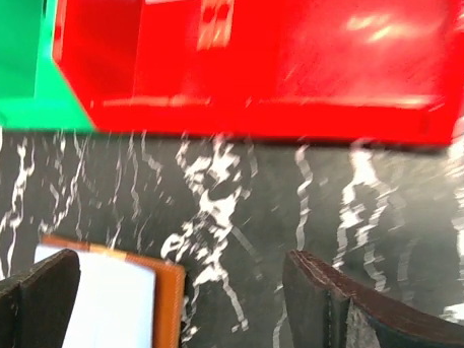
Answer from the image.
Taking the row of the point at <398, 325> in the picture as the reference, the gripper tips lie above it.
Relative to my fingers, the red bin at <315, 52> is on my right.
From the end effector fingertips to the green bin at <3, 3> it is 0.324 metres.
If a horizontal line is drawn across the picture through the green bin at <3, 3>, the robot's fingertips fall below it.
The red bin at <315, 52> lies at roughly 0.260 metres from the camera.
